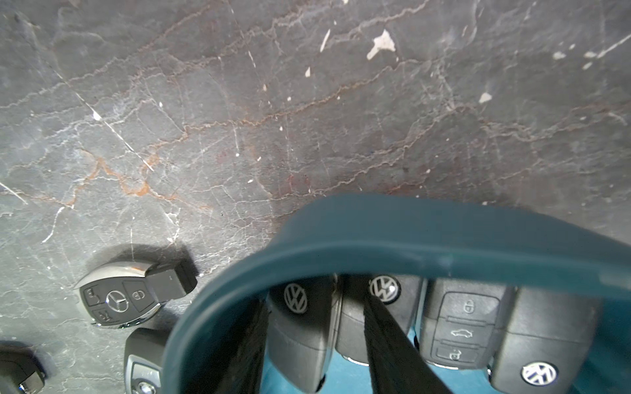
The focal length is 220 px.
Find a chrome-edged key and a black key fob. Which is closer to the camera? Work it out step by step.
Chrome-edged key: at (117, 302), depth ≈ 11.9 cm
Black key fob: at (295, 324), depth ≈ 9.4 cm
Compare the depths: 9.4 < 11.9
Answer: black key fob
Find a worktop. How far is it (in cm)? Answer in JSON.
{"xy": [307, 101], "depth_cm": 9.6}
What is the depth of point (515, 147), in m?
0.09
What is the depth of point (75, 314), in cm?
14.8
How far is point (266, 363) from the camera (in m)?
0.12
